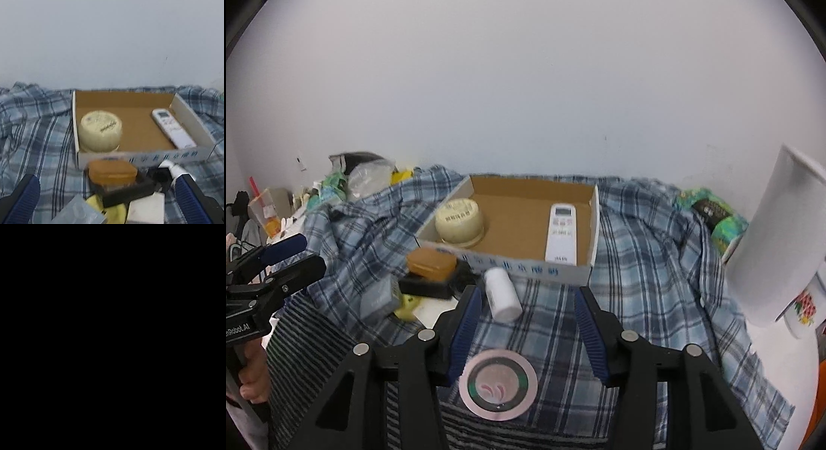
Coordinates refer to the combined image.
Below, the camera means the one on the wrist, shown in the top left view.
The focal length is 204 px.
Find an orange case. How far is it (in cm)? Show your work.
Pixel: (113, 173)
Edges: (87, 173), (137, 173)
Apparent span = 137 − 87 = 50 px
True span ≈ 6.4 cm
Depth = focal length × true span ÷ apparent span = 204 × 6.4 ÷ 50 = 26.1 cm
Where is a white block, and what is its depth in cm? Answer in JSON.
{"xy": [148, 209], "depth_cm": 23.3}
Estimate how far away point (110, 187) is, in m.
0.24
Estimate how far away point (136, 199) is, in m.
0.24
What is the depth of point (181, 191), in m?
0.10
